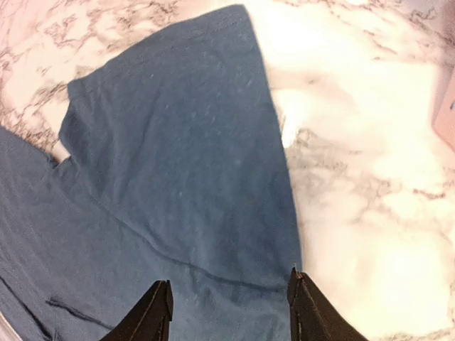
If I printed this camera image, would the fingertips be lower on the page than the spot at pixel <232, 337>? no
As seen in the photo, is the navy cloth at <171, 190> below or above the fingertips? above
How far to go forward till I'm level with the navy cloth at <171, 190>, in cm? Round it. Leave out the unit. 9
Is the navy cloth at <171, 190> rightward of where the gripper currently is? no
